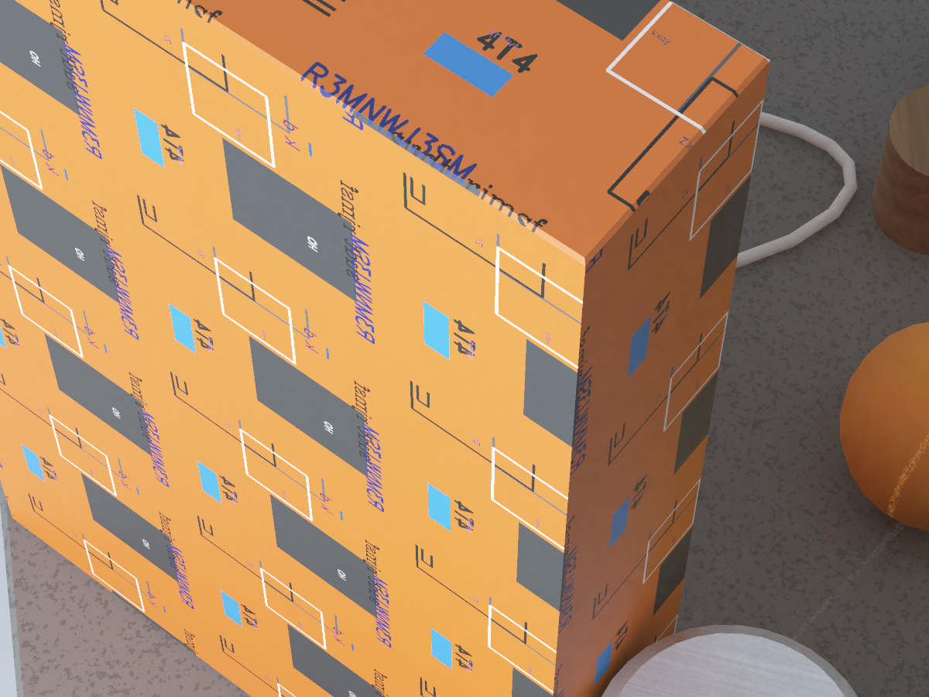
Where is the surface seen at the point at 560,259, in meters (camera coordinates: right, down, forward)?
(0.016, -0.015, 0.430)

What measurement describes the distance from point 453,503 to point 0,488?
0.874 ft

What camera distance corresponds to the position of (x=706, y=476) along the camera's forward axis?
2.510ft

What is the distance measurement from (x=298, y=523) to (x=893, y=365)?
20.2cm

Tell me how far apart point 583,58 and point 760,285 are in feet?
1.18

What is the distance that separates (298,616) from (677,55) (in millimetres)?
248

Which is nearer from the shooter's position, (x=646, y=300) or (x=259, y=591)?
(x=646, y=300)

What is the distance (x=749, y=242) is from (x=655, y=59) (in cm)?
36.5

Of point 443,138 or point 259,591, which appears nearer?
point 443,138

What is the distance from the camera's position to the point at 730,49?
1.468ft

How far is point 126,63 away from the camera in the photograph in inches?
19.09

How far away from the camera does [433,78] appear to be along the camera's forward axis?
0.44 m

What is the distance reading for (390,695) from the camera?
2.128 feet

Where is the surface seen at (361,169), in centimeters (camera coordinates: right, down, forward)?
(-1.8, -3.1, 45.3)

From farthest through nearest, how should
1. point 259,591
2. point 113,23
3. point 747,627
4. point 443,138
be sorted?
point 259,591 → point 747,627 → point 113,23 → point 443,138

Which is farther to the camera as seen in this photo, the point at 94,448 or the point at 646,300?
the point at 94,448

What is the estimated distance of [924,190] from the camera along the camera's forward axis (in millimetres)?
777

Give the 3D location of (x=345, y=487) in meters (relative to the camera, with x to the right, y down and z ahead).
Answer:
(-0.026, 0.030, 0.567)

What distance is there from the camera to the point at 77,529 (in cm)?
72.2

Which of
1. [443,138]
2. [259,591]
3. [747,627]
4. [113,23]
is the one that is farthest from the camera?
[259,591]

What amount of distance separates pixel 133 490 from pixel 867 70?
30.3 centimetres

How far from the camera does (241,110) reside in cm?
46.7

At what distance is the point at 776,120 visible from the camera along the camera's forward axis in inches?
32.51
